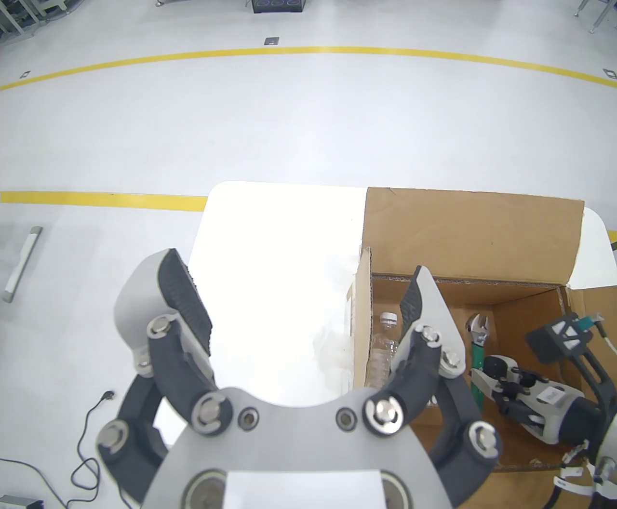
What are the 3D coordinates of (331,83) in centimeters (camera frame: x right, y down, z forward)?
(22.0, -124.2, 159.9)

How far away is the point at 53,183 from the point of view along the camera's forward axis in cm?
145.1

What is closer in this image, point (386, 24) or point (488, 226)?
point (488, 226)

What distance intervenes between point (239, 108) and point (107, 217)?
109.9cm

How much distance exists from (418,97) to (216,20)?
2007 mm

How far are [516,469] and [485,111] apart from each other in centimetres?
198.6

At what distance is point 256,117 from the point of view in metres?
1.527

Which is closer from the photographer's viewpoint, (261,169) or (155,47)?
(261,169)

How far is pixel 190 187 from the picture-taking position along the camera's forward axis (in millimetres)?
1366

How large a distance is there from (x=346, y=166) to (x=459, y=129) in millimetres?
784

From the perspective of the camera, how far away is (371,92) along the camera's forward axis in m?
1.550

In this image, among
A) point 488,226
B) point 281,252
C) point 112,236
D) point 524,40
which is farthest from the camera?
point 524,40

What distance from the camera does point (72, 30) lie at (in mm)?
2251

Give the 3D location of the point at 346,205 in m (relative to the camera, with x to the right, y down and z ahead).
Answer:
(0.112, -0.126, 0.557)

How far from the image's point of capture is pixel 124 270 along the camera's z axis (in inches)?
47.53

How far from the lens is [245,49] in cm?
179.6

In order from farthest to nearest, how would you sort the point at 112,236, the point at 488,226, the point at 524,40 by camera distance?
the point at 524,40, the point at 112,236, the point at 488,226

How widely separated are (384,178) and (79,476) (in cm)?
208.3

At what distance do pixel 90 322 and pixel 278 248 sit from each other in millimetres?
1235

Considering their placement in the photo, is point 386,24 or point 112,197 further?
point 386,24

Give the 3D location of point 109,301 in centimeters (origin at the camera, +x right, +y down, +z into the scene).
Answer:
(-98.9, 23.0, 115.3)

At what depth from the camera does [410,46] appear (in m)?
1.705

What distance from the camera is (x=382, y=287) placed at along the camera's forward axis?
1.266ft
